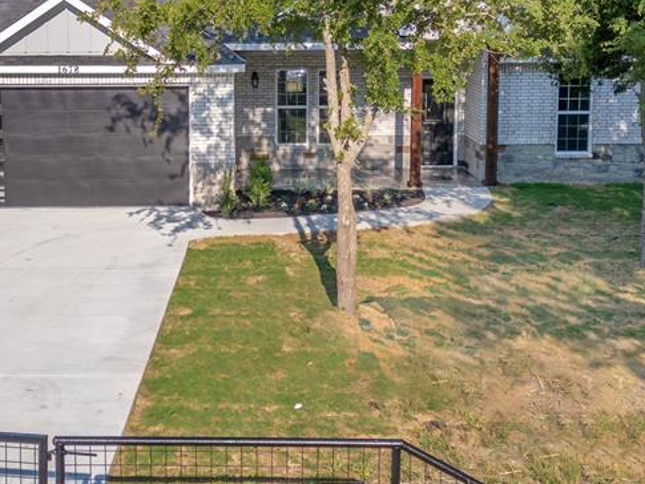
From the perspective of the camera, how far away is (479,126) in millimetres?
24663

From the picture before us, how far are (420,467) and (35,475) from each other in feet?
14.0

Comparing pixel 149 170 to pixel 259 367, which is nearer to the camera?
pixel 259 367

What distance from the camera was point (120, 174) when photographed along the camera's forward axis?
21367mm

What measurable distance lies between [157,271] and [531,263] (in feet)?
18.8

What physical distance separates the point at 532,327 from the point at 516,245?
4.47m

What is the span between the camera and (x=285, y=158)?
24202mm

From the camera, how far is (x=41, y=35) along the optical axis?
810 inches

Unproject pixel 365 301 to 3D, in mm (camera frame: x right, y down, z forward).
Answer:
(571, 810, 15343)

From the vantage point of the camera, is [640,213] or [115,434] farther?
[640,213]

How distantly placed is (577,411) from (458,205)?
34.3 ft

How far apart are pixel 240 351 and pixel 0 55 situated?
33.8ft

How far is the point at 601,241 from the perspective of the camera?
62.5ft

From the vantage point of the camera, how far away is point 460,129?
85.6 ft

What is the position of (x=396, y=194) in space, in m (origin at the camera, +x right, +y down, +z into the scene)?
(1.46, -0.95, 22.38)

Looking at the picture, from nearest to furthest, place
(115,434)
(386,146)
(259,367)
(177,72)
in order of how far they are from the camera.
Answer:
(115,434) → (259,367) → (177,72) → (386,146)

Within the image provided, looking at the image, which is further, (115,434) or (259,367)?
(259,367)

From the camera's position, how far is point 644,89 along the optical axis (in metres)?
16.0

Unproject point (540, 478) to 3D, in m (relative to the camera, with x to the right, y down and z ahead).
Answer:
(1.89, 2.07, 10.02)

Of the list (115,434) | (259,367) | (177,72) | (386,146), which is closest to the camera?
(115,434)

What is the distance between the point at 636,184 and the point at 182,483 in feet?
57.1

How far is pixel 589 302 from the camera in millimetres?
15524

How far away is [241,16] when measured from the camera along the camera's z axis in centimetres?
1301
